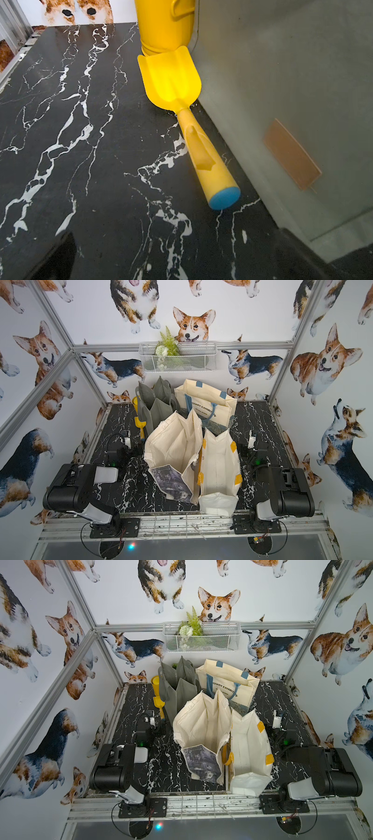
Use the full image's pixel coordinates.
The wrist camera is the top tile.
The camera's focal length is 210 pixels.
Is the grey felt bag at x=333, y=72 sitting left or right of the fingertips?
I'm going with right.
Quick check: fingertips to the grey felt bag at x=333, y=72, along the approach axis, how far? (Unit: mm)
I'd say 43 millimetres.
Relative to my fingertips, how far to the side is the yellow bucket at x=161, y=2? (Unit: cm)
My estimate is 1.6 centimetres left.
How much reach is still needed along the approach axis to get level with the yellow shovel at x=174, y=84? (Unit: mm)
Close to 176 millimetres.
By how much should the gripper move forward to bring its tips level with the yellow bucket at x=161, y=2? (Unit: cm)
20.8 centimetres ahead.
